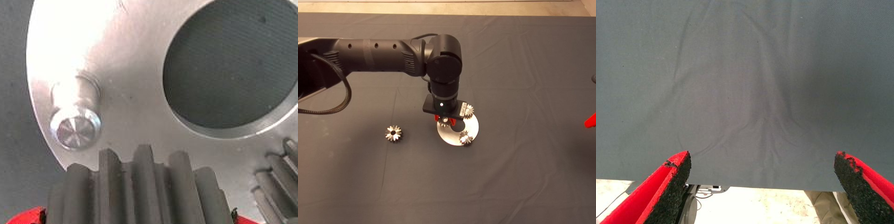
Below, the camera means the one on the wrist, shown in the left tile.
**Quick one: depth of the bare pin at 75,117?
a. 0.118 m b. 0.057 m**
a.

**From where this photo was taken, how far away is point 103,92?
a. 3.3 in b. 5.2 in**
b.

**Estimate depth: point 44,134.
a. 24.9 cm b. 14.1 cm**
b.

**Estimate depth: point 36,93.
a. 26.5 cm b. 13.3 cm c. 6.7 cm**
b.

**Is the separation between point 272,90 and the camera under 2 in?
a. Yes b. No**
b.

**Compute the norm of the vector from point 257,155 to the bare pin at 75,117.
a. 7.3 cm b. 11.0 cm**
a.

